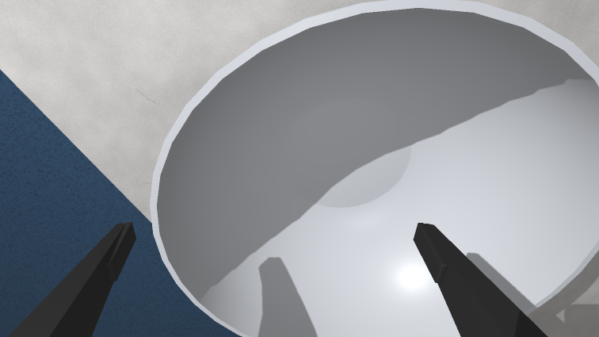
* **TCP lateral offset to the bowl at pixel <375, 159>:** 65 millimetres to the right
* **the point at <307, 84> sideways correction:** 19 millimetres to the right
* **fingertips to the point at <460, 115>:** 123 millimetres
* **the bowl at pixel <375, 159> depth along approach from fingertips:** 81 millimetres
